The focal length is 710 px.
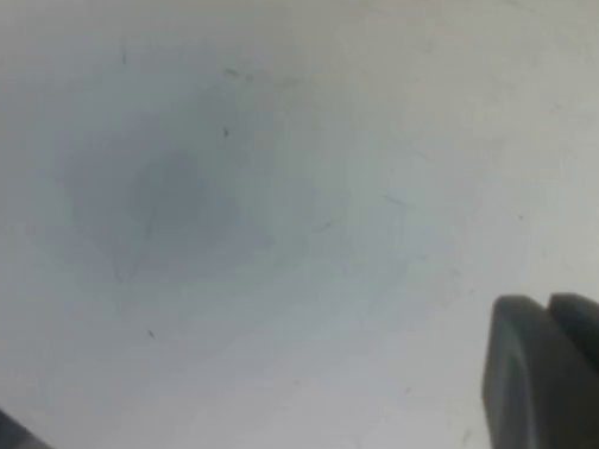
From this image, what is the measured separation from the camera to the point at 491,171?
0.262 metres

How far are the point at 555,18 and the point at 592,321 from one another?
17.9 cm

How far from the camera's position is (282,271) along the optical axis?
282 millimetres

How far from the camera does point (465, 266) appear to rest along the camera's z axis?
0.266 metres

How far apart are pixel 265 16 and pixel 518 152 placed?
108 mm

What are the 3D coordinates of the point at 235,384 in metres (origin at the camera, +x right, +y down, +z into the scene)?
(-0.026, 0.065, 0.289)

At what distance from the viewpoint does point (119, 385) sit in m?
0.300

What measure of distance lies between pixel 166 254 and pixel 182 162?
3.9 centimetres

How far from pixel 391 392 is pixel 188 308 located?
8.7cm

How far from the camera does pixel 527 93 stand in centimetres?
25.9

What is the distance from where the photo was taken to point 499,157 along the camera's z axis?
0.858ft

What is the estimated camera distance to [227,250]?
286 mm

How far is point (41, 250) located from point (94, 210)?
1.22 inches

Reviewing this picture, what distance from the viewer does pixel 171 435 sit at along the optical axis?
0.973ft

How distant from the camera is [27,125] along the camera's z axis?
0.304 metres

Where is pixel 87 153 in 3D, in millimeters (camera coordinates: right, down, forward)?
(-90, -30, 298)

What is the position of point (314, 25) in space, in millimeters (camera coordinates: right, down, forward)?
(6, -76, 273)

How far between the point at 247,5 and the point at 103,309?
0.455ft
